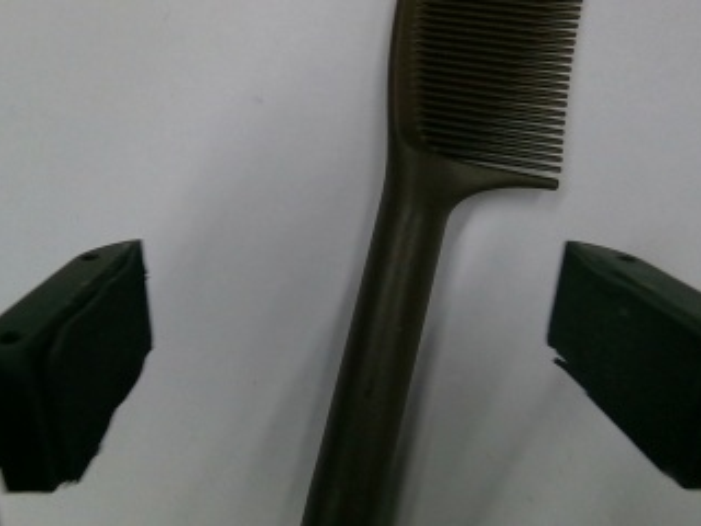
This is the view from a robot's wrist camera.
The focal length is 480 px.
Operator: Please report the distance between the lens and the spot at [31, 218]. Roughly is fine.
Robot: It's about 0.16 m away.
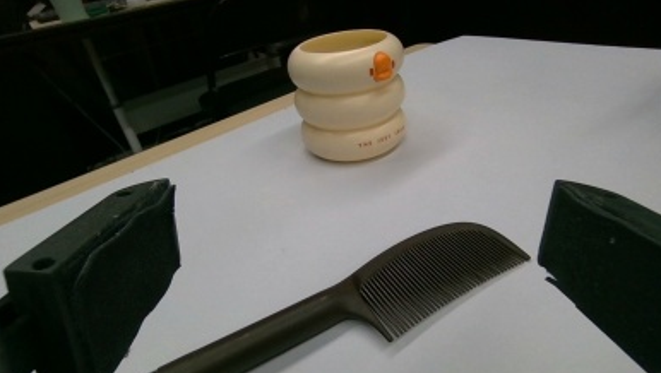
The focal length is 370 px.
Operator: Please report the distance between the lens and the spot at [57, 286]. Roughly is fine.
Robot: It's about 0.06 m away.
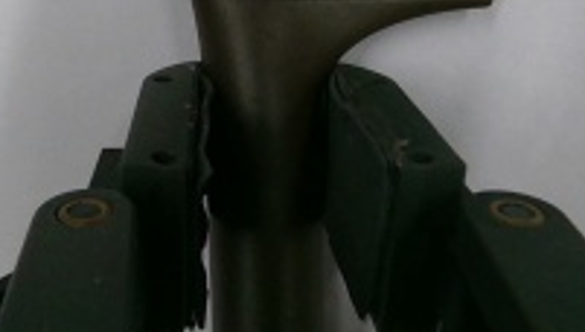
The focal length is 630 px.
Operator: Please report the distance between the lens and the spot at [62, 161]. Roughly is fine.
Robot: It's about 0.11 m away.
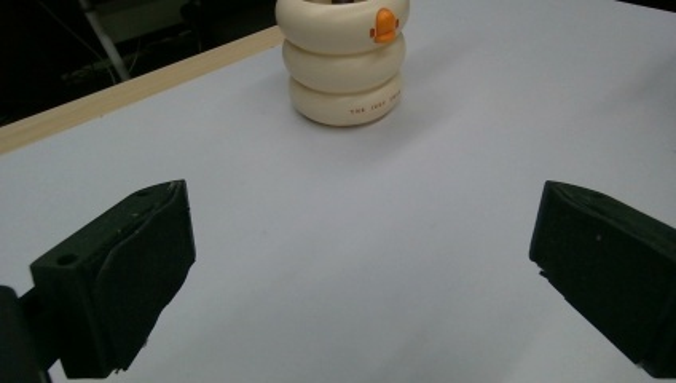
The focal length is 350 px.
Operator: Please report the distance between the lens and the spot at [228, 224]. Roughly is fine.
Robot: It's about 0.23 m away.
